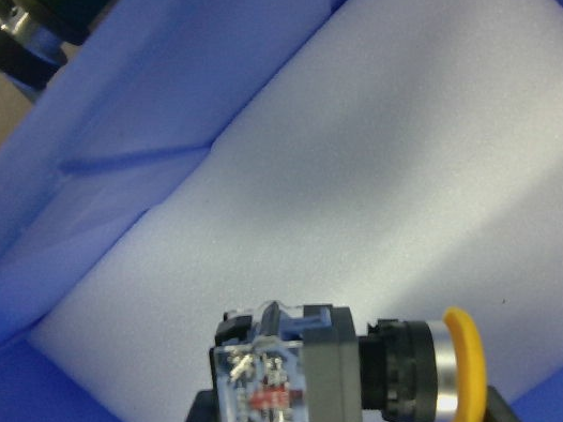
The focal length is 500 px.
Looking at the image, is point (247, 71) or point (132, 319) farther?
point (132, 319)

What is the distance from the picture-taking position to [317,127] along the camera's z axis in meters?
0.203

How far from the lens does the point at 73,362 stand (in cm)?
22.9

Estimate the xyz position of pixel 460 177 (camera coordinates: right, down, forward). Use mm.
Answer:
(73, -14, 199)

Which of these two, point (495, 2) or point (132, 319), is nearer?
point (495, 2)

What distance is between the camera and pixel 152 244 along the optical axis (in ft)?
0.716

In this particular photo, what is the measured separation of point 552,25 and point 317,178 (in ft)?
0.351

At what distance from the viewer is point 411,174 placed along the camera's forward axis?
0.202 meters

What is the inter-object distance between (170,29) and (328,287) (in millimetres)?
142

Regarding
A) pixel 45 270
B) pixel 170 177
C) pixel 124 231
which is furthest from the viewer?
pixel 124 231

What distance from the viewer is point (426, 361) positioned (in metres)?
0.123

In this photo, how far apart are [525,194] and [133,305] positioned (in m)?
0.173

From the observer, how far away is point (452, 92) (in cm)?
19.5

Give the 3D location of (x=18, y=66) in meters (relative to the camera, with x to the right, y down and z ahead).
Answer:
(-0.088, -0.048, 0.173)

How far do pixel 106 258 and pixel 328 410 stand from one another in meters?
0.137

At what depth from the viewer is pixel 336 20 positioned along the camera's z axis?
19.6 cm

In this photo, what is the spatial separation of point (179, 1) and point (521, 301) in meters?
0.180

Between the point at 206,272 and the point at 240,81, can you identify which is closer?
the point at 240,81

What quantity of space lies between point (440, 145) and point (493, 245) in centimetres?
4.8

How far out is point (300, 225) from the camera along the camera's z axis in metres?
0.210

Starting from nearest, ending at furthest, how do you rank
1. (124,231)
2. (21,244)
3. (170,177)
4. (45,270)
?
(21,244) → (45,270) → (170,177) → (124,231)

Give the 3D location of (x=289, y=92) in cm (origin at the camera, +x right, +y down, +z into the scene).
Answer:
(0.3, -4.8, 20.2)

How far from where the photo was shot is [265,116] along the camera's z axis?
0.205 meters
